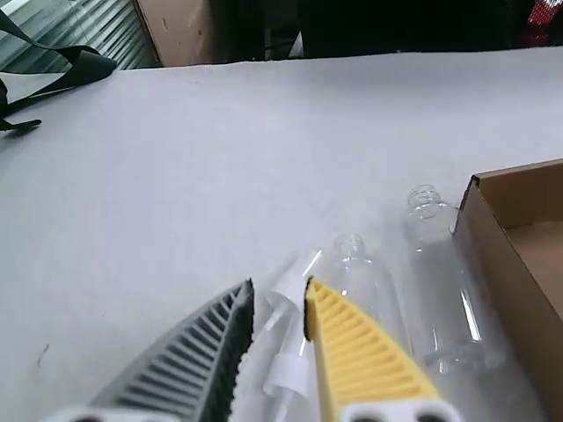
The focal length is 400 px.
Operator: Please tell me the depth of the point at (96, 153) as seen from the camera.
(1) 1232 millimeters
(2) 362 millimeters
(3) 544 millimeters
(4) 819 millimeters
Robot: 2
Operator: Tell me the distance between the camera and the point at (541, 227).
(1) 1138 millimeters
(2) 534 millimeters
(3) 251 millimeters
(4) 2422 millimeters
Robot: 3
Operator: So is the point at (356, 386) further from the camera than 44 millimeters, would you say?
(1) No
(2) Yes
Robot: 2
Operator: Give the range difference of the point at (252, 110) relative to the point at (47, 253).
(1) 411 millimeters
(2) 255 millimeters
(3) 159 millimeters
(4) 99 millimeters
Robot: 4
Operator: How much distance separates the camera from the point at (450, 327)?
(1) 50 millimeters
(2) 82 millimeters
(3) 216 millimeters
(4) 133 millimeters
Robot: 3
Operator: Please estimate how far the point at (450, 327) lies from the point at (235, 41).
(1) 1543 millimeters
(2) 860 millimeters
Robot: 1
